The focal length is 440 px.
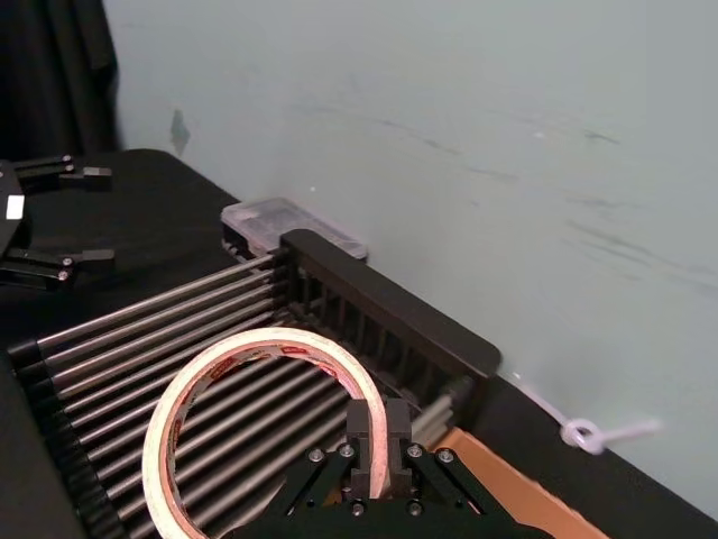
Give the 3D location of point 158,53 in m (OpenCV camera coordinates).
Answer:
(-0.327, -0.359, 0.705)

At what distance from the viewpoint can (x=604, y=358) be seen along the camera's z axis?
32.3cm

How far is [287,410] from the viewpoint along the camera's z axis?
1.076ft

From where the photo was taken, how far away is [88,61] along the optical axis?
2.729 ft

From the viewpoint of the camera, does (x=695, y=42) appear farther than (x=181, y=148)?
No

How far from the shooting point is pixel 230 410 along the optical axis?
12.88 inches

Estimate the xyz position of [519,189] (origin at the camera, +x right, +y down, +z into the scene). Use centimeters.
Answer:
(11.8, -6.5, 32.9)

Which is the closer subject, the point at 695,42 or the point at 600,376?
the point at 695,42

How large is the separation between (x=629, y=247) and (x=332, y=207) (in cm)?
30.8

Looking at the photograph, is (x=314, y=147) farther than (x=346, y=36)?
Yes

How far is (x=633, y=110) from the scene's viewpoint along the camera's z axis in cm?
26.0

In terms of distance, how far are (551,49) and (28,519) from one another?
371mm

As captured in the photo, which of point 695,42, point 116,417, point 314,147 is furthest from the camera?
point 314,147

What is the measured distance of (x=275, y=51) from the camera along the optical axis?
1.609 ft

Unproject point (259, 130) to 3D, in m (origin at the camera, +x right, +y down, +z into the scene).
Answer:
(-0.131, -0.186, 0.564)

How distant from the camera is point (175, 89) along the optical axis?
2.299 ft

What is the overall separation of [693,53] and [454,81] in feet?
0.505

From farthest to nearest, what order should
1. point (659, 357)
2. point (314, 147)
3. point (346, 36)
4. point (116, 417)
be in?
point (314, 147) → point (346, 36) → point (116, 417) → point (659, 357)

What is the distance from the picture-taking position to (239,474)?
0.286 m

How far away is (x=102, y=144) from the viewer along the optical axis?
0.906 m

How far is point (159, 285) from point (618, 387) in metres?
0.427

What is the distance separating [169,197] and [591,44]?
0.557 meters

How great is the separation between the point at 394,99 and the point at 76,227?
16.41 inches
